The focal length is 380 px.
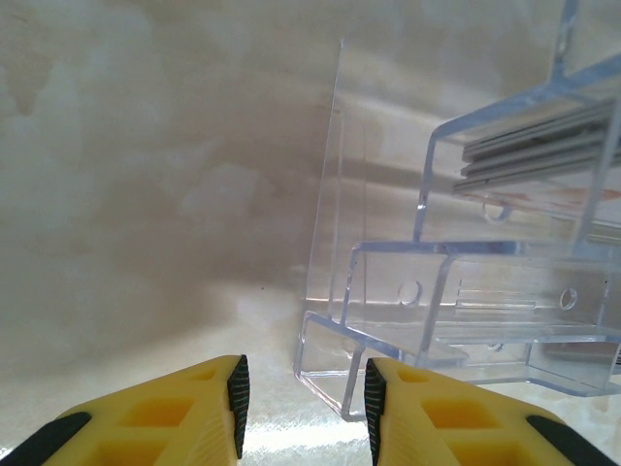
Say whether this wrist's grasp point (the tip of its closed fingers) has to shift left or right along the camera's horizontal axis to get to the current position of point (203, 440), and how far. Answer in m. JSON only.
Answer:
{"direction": "left", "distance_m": 0.016}

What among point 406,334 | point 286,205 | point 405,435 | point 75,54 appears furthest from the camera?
point 406,334

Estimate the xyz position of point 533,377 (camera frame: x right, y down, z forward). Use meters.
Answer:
(0.096, 0.059, 0.158)

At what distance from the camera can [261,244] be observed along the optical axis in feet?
0.353

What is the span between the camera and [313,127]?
4.25 inches

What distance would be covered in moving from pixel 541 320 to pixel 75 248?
16.7 centimetres

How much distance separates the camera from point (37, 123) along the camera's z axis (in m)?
0.085

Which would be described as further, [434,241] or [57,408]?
[434,241]

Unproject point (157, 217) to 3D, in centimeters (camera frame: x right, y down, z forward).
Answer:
(-3.7, -0.5, 9.7)

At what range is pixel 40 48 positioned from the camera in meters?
0.083

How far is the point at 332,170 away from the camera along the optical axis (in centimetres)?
11.2

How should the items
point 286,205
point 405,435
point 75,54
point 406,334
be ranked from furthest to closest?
point 406,334 → point 286,205 → point 75,54 → point 405,435

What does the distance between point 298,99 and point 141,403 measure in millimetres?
82

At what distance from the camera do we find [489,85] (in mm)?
127

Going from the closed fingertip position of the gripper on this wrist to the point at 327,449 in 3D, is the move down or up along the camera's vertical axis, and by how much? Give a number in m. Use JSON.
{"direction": "down", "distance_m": 0.037}

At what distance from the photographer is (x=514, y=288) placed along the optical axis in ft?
0.479

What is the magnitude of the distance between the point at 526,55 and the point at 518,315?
0.095 metres

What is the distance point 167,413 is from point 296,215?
0.060 metres

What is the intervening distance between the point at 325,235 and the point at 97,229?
6.1cm

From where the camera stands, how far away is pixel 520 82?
5.18 inches

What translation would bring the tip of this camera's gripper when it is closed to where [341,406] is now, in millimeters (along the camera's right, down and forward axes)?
(11, 22, 32)

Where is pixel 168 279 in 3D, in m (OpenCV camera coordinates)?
(-0.036, 0.011, 0.100)

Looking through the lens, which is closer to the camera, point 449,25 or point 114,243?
point 114,243

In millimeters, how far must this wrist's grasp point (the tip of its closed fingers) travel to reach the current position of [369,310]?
37

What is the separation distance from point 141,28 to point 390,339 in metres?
0.114

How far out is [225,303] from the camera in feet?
0.350

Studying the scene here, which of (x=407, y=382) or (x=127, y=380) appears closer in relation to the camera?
(x=407, y=382)
